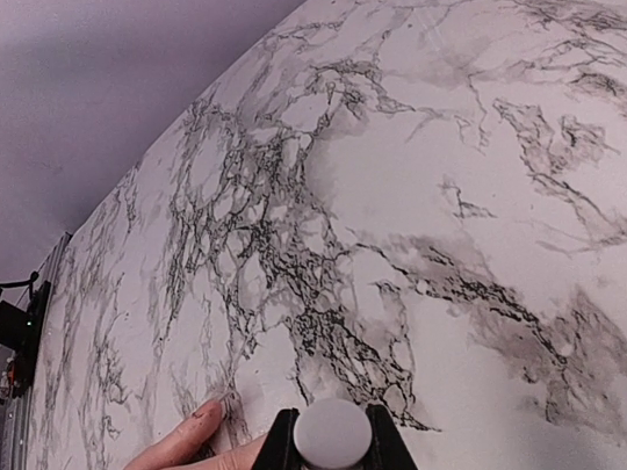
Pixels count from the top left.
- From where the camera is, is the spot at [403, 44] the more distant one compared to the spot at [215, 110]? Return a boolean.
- False
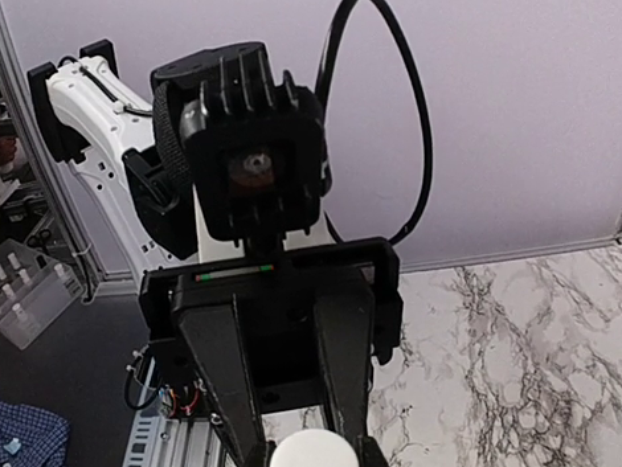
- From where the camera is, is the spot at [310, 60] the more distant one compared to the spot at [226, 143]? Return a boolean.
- True
